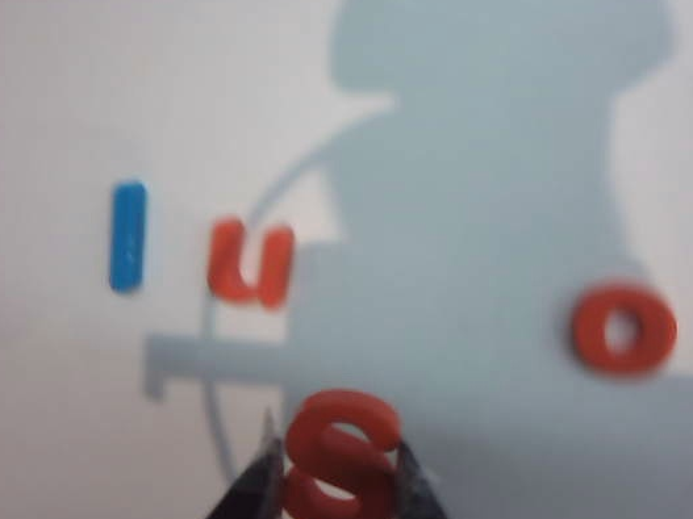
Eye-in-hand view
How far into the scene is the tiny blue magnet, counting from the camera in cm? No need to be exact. about 16 cm
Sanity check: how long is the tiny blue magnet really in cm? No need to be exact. about 3 cm
